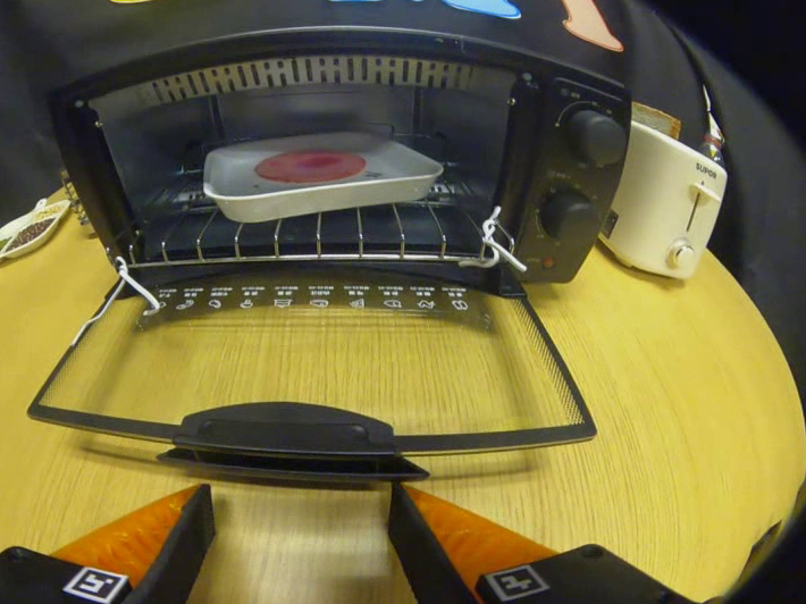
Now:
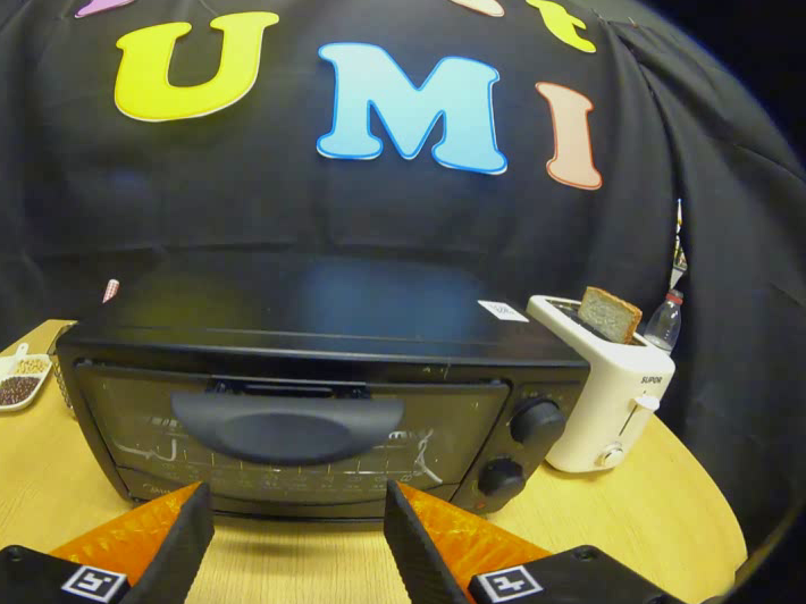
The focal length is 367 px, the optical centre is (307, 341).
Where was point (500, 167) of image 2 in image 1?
[514, 14]
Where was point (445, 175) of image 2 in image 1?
[461, 16]
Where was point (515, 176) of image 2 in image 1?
[536, 26]
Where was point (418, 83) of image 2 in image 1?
out of view
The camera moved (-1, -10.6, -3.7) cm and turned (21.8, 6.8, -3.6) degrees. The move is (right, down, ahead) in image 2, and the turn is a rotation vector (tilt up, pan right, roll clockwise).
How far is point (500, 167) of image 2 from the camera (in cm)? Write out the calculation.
Same point in image 1: (514, 14)
Lens distortion: too large to triangulate
Estimated depth ≈ 58.8 cm
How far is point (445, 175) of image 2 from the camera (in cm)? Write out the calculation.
Same point in image 1: (461, 16)
Lens distortion: too large to triangulate
Estimated depth ≈ 60.2 cm
